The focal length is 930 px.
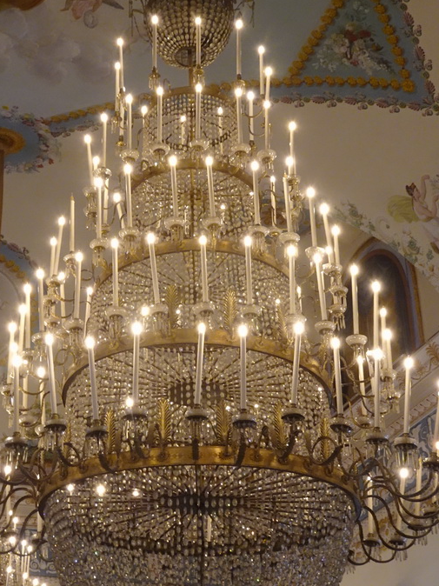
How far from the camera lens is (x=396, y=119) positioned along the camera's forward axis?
24.9 ft

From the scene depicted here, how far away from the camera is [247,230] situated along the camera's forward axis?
12.8 ft

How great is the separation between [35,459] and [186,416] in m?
0.87

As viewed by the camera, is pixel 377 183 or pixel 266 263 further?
pixel 377 183

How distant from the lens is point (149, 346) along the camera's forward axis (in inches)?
143

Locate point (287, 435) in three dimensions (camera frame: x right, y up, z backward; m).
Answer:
(0.25, -0.51, -3.37)

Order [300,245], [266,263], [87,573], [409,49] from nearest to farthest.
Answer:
[87,573]
[266,263]
[409,49]
[300,245]

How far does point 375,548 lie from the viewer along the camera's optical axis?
4157 mm

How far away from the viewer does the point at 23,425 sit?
3.83 m

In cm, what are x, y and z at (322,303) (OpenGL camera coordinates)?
(41, -4, -380)

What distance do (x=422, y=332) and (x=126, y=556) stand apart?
584 centimetres

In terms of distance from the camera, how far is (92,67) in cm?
755

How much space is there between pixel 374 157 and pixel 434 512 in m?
4.76

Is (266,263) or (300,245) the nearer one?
(266,263)

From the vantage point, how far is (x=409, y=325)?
887cm

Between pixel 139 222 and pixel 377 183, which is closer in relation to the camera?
pixel 139 222

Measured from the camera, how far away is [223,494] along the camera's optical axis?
329cm

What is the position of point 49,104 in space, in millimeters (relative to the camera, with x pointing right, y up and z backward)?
(-1443, 1600, -7926)

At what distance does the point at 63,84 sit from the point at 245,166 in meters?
3.69

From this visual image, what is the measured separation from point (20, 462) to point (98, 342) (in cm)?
64

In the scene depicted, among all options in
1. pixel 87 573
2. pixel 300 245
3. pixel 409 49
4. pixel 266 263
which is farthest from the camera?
pixel 300 245

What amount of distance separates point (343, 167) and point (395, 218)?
642 mm

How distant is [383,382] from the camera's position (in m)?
4.07
